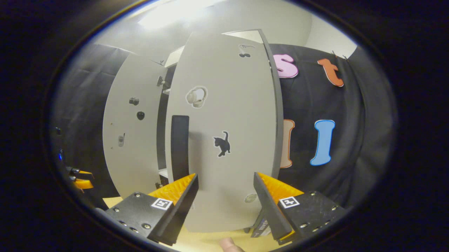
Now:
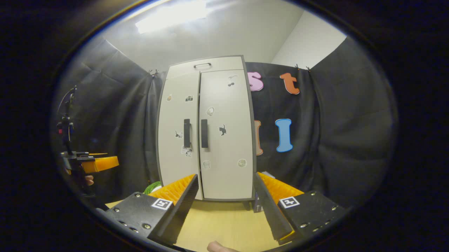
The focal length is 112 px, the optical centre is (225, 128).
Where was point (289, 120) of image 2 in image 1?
[332, 122]
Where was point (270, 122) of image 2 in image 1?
[307, 124]
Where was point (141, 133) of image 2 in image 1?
hidden
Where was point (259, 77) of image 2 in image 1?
[291, 61]
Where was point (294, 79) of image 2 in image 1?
[335, 68]
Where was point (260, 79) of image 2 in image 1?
[293, 63]
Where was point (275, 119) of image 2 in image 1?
[315, 120]
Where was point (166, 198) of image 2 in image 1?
on the gripper
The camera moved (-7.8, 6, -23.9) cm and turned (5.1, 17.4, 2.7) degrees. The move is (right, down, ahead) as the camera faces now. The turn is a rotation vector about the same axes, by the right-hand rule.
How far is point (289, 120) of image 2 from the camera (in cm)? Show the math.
Same point in image 1: (332, 122)
Lens distortion: too large to triangulate
Depth by eye: about 85.2 cm
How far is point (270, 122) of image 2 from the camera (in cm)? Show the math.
Same point in image 1: (307, 124)
Lens distortion: too large to triangulate
Depth by eye: about 86.2 cm
